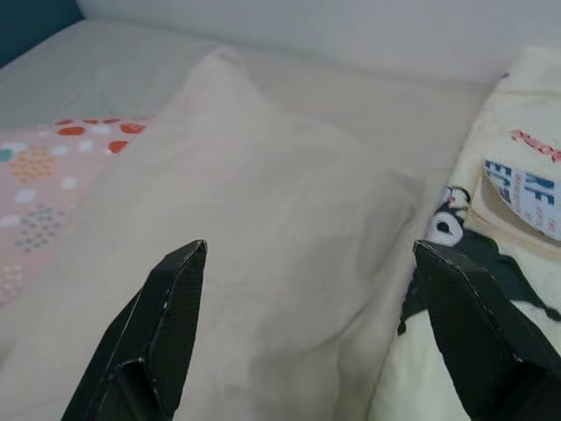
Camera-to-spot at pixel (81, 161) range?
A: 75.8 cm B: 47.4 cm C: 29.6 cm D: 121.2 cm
B

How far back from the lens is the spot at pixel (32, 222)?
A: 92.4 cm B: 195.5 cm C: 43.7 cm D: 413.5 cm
C

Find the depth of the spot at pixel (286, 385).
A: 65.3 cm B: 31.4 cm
B

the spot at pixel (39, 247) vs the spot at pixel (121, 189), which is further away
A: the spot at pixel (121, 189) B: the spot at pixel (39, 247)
B

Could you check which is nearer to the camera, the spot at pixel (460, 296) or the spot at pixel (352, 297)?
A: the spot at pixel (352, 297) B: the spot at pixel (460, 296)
B

